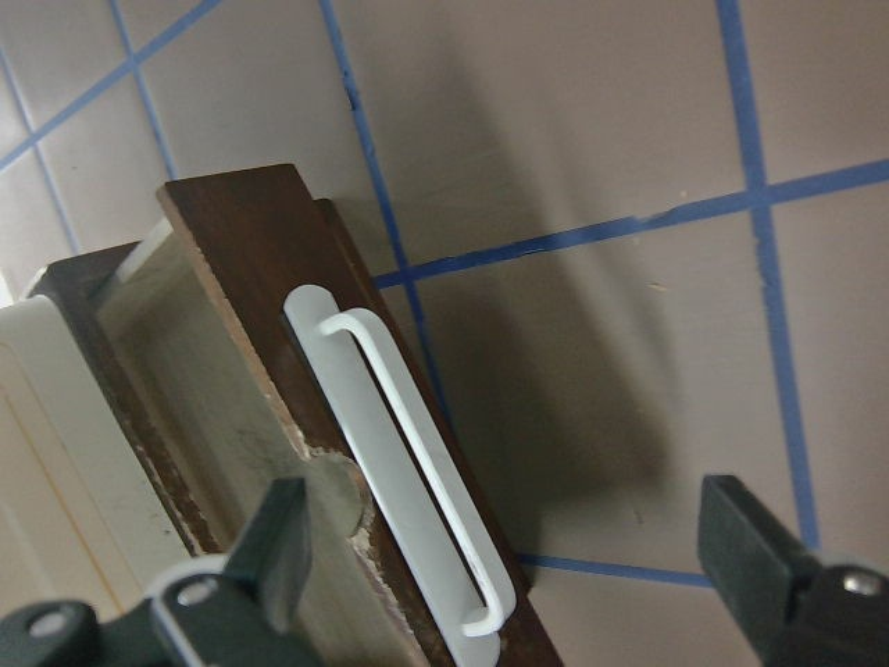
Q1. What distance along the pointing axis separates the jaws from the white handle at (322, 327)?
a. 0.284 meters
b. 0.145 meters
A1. b. 0.145 meters

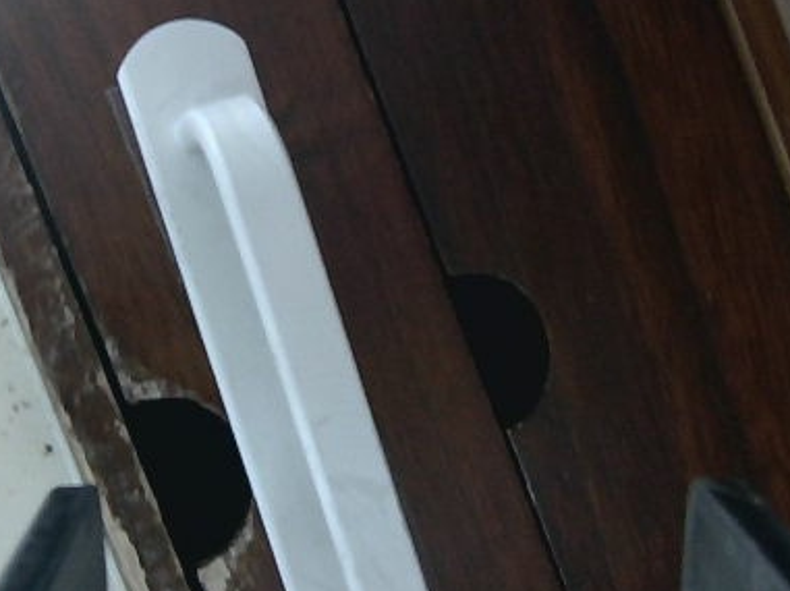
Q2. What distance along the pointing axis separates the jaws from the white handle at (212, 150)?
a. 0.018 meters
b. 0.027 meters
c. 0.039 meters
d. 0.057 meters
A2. c. 0.039 meters

